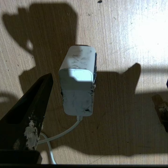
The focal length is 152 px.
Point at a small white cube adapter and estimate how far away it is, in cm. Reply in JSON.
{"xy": [77, 84], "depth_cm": 12.4}
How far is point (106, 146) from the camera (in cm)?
22.2
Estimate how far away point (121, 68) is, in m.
0.176
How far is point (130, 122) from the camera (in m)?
0.205
